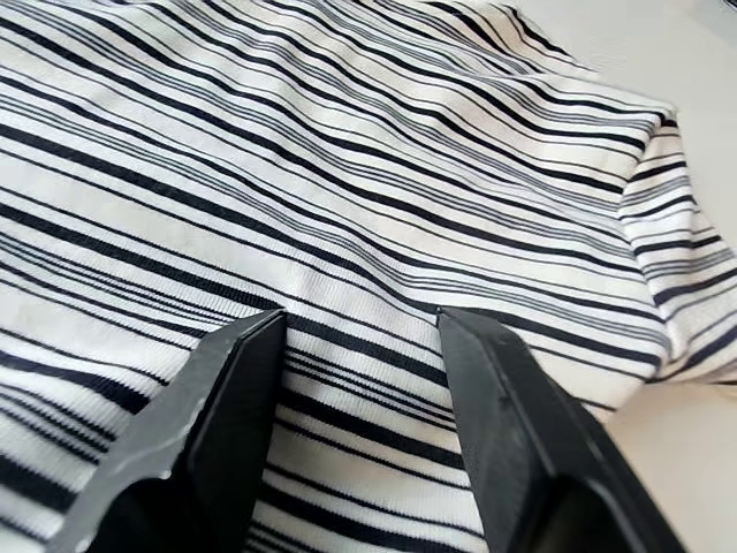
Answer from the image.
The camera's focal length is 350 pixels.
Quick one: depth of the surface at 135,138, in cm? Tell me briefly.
The distance from the camera to the surface at 135,138 is 11.1 centimetres.
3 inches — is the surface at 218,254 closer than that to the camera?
No.
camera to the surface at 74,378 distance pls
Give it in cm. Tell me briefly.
The surface at 74,378 has a depth from the camera of 7.3 centimetres.
